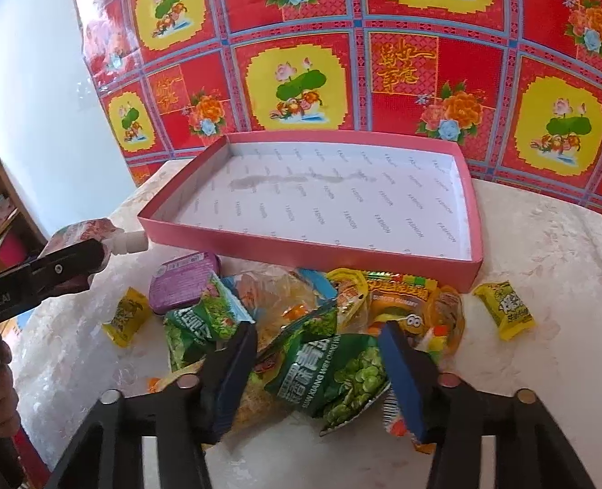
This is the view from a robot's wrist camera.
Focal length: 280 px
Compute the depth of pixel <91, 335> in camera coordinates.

Approximately 18.0 cm.

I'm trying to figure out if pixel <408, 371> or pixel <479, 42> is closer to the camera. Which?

It's pixel <408, 371>.

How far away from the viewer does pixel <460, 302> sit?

15.2 cm, roughly.

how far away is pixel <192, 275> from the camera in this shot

Roughly 19.0 cm from the viewpoint.

